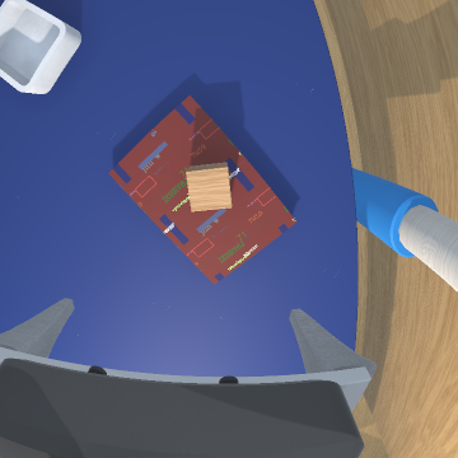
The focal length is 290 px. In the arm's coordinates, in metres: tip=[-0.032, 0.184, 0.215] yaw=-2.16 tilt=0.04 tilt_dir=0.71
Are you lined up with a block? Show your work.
Block: pixel (209, 187)
Spot straight below the gripper: (204, 202)
Gap right in the picture: about 0.004 m
Gap up in the picture: about 0.015 m
Picture right, in the arm's axes = (cos(yaw), sin(yaw)) = (cos(-2.16), sin(-2.16)) = (-0.556, -0.831)
Picture up, in the arm's axes = (-sin(yaw), cos(yaw)) = (0.831, -0.556)
Move = gap right * picture right + gap up * picture up = 0.004 * (-0.556, -0.831) + 0.015 * (0.831, -0.556) = (0.010, -0.012) m
Goal = tip + move = (-0.032, 0.184) + (0.010, -0.012) = (-0.022, 0.172) m
Distance to move = sqrt(0.010^2 + (-0.012)^2) = 0.016 m
Lined up (within 0.02 m)? 0.016 < 0.02, so yes
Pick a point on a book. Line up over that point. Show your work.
Book: pixel (169, 199)
Spot straight below the gripper: (204, 202)
Gap right in the picture: about -0.042 m
Gap up in the picture: about -0.008 m
Picture right, in the arm's axes = (cos(yaw), sin(yaw)) = (cos(-2.16), sin(-2.16)) = (-0.556, -0.831)
Picture up, in the arm's axes = (-sin(yaw), cos(yaw)) = (0.831, -0.556)
Move = gap right * picture right + gap up * picture up = -0.042 * (-0.556, -0.831) + (-0.008) * (0.831, -0.556) = (0.017, 0.039) m
Goal = tip + move = (-0.032, 0.184) + (0.017, 0.039) = (-0.015, 0.223) m
Distance to move = sqrt(0.017^2 + 0.039^2) = 0.043 m
Lined up before moving (within 0.02 m)? 0.043 >= 0.02, so no
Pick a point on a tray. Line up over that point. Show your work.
Tray: pixel (27, 46)
Spot straight below the gripper: (204, 202)
Gap right in the picture: about -0.245 m
Gap up in the picture: about 0.199 m
Picture right, in the arm's axes = (cos(yaw), sin(yaw)) = (cos(-2.16), sin(-2.16)) = (-0.556, -0.831)
Picture up, in the arm's axes = (-sin(yaw), cos(yaw)) = (0.831, -0.556)
Move = gap right * picture right + gap up * picture up = -0.245 * (-0.556, -0.831) + 0.199 * (0.831, -0.556) = (0.302, 0.093) m
Goal = tip + move = (-0.032, 0.184) + (0.302, 0.093) = (0.270, 0.277) m
Distance to move = sqrt(0.302^2 + 0.093^2) = 0.316 m
Lined up before moving (within 0.02 m)? 0.316 >= 0.02, so no
